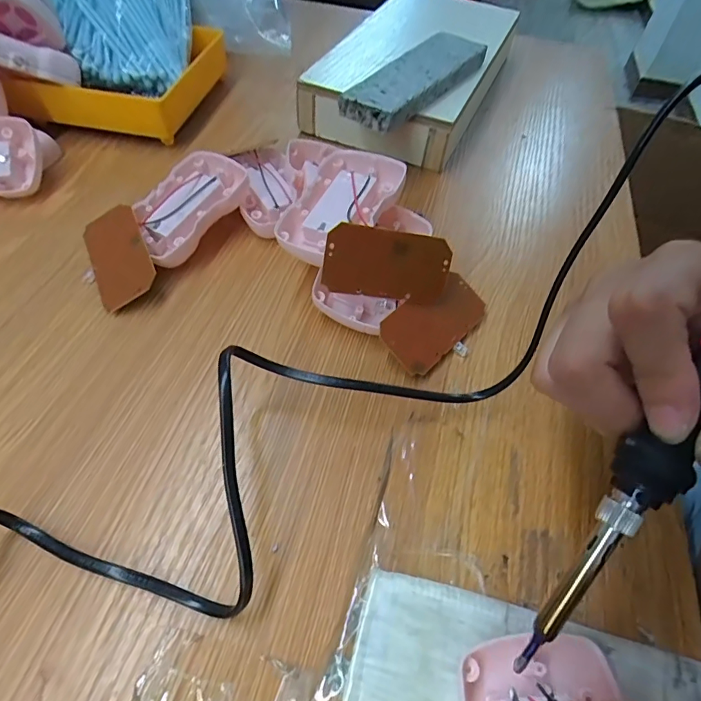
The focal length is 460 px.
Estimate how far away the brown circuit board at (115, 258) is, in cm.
28.6
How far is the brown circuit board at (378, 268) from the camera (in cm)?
25.7
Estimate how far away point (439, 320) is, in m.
0.267
